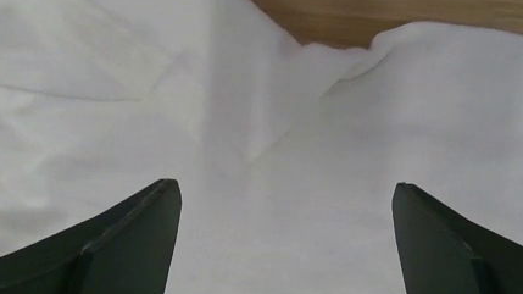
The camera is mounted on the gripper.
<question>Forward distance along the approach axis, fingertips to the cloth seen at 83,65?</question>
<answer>~8.6 centimeters</answer>
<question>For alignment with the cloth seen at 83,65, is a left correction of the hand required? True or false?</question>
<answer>true</answer>
